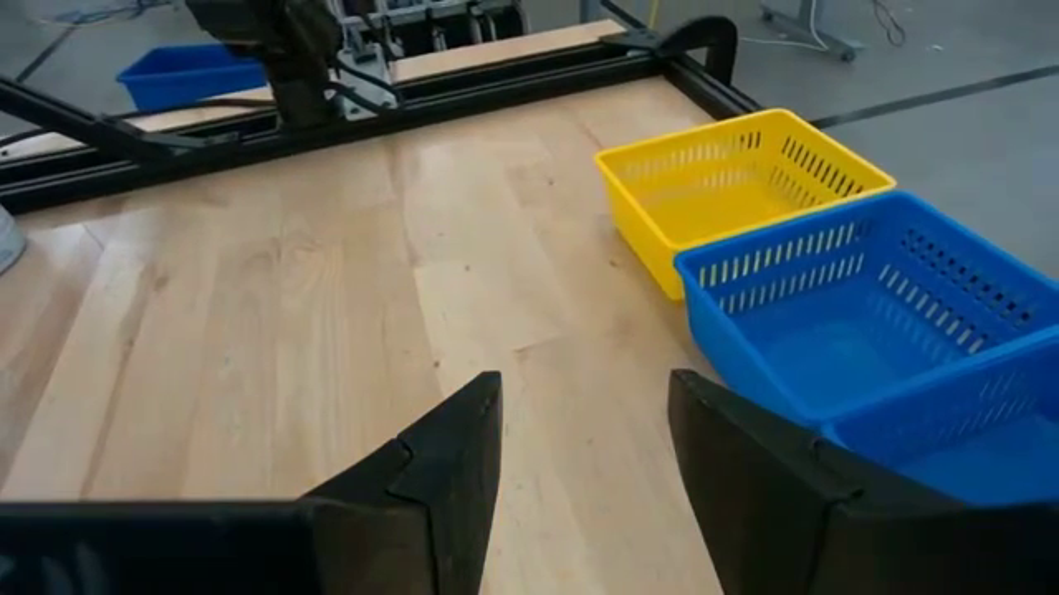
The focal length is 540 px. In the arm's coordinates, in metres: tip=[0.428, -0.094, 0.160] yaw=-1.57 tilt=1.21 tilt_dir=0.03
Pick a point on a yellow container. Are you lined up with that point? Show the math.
Yellow container: at (707, 182)
Spot straight below the gripper: below the image
Offset right in the image: about 0.109 m
Offset up in the image: about 0.289 m
Image right, in the arm's axes = (cos(yaw), sin(yaw)) = (cos(-1.57), sin(-1.57)) = (0.001, -1.000)
Image up, in the arm's axes = (-sin(yaw), cos(yaw)) = (1.000, 0.001)
Move = offset right * image right + offset up * image up = 0.109 * (0.001, -1.000) + 0.289 * (1.000, 0.001) = (0.289, -0.109) m
Goal = tip + move = (0.428, -0.094) + (0.289, -0.109) = (0.717, -0.203) m
Length of the move = sqrt(0.289^2 + (-0.109)^2) = 0.309 m
Lined up (within 0.02 m)? 0.309 >= 0.02, so no
